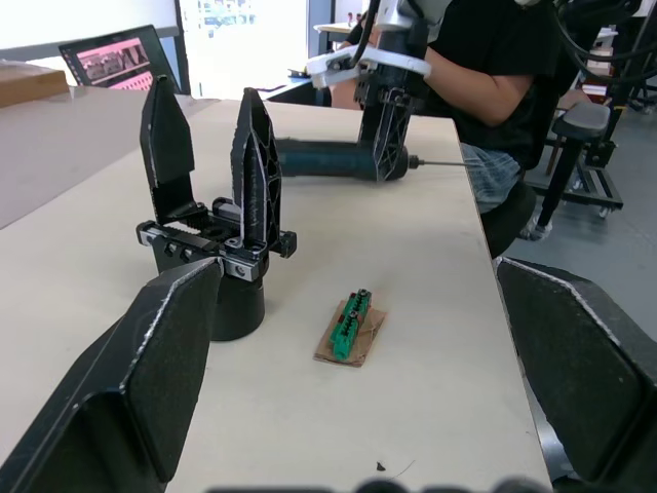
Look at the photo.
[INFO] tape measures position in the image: Tape measures not found.
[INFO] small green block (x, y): x=351, y=323
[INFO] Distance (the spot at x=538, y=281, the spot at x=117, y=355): 3 inches.
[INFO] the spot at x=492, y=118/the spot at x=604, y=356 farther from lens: The spot at x=492, y=118.
